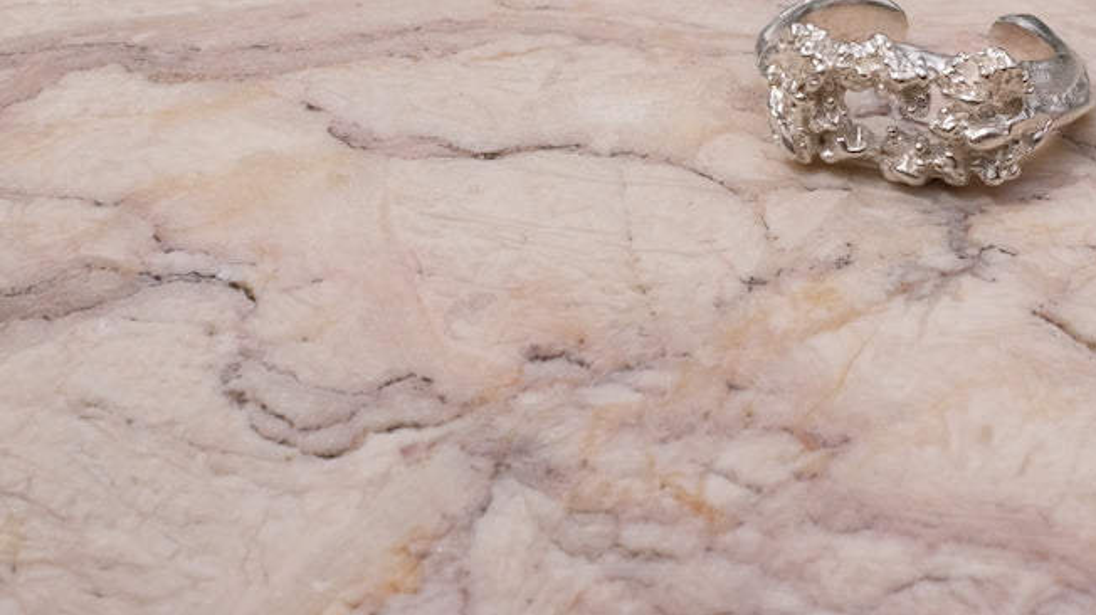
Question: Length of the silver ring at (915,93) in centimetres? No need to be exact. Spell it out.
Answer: two centimetres

